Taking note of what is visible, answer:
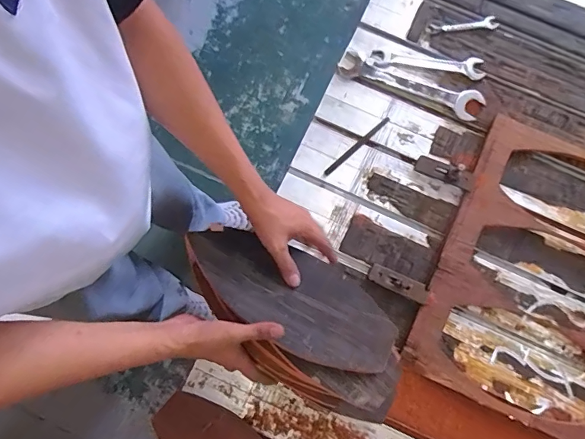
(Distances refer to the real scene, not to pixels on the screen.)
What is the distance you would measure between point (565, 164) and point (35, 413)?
5.037 feet

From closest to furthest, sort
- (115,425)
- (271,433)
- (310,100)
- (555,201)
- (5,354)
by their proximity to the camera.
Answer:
1. (5,354)
2. (271,433)
3. (555,201)
4. (115,425)
5. (310,100)

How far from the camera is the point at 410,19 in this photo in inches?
31.22

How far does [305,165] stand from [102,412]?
3.547ft

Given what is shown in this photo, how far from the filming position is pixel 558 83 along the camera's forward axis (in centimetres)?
76.8

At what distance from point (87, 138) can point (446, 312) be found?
571mm

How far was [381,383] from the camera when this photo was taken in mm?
534

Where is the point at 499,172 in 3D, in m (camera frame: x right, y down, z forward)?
(0.343, -0.078, 0.718)

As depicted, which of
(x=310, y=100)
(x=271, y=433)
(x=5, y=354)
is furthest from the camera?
(x=310, y=100)

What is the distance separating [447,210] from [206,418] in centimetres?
50.3

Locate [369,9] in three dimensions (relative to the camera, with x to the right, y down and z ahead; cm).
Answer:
(14.3, -38.6, 79.8)

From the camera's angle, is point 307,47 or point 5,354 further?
point 307,47

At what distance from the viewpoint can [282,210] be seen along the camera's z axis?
54.8cm

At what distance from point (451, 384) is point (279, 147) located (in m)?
1.04

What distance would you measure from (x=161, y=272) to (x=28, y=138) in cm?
96.5

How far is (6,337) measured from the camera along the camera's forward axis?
42.3cm

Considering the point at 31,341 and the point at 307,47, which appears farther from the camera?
the point at 307,47

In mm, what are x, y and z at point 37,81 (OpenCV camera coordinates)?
(-168, -90, 284)

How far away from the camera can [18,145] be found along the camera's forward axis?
0.29 metres

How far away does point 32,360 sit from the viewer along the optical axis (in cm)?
42.5

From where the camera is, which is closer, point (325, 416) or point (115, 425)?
point (325, 416)

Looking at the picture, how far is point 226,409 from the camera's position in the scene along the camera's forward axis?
65.8 cm

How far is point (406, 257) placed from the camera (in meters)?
0.71
